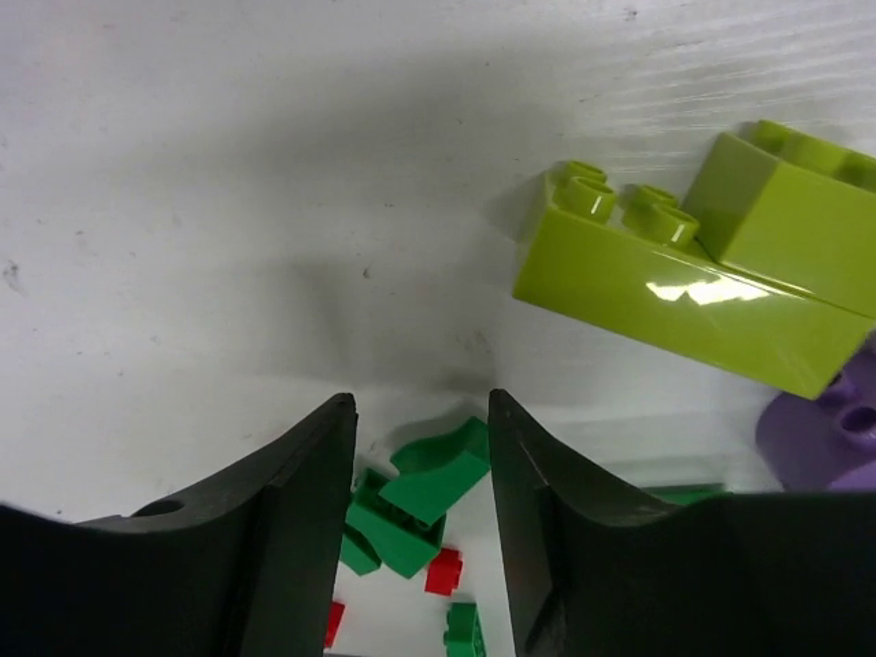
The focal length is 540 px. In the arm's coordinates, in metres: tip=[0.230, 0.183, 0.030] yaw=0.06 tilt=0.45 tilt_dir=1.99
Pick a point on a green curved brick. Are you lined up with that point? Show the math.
Green curved brick: at (442, 466)
Where the gripper would land: (427, 387)
Offset right in the picture: about 0.006 m
Offset up in the picture: about -0.016 m
Picture right, in the arm's axes = (cos(yaw), sin(yaw)) = (cos(0.06), sin(0.06)) = (0.998, 0.060)
Picture up, in the arm's axes = (-sin(yaw), cos(yaw)) = (-0.060, 0.998)
Move = offset right * picture right + offset up * picture up = 0.006 * (0.998, 0.060) + (-0.016) * (-0.060, 0.998) = (0.007, -0.016) m
New position = tip + move = (0.230, 0.183) + (0.007, -0.016) = (0.237, 0.167) m
Length of the move = sqrt(0.007^2 + (-0.016)^2) = 0.017 m
Lined up (within 0.02 m)? 0.017 < 0.02, so yes
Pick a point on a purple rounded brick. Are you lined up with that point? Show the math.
Purple rounded brick: at (816, 444)
Where the gripper would land: (427, 387)
Offset right in the picture: about 0.094 m
Offset up in the picture: about 0.004 m
Picture right, in the arm's axes = (cos(yaw), sin(yaw)) = (cos(0.06), sin(0.06)) = (0.998, 0.060)
Picture up, in the arm's axes = (-sin(yaw), cos(yaw)) = (-0.060, 0.998)
Move = offset right * picture right + offset up * picture up = 0.094 * (0.998, 0.060) + 0.004 * (-0.060, 0.998) = (0.094, 0.010) m
New position = tip + move = (0.230, 0.183) + (0.094, 0.010) = (0.324, 0.193) m
Length of the move = sqrt(0.094^2 + 0.010^2) = 0.095 m
Lined up (within 0.02 m)? 0.095 >= 0.02, so no
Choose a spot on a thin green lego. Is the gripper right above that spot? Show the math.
Thin green lego: at (780, 197)
Where the gripper would land: (427, 387)
Offset right in the picture: about 0.067 m
Offset up in the picture: about 0.063 m
Picture right, in the arm's axes = (cos(yaw), sin(yaw)) = (cos(0.06), sin(0.06)) = (0.998, 0.060)
Picture up, in the arm's axes = (-sin(yaw), cos(yaw)) = (-0.060, 0.998)
Move = offset right * picture right + offset up * picture up = 0.067 * (0.998, 0.060) + 0.063 * (-0.060, 0.998) = (0.063, 0.067) m
New position = tip + move = (0.230, 0.183) + (0.063, 0.067) = (0.293, 0.250) m
Length of the move = sqrt(0.063^2 + 0.067^2) = 0.092 m
Lined up (within 0.02 m)? 0.092 >= 0.02, so no
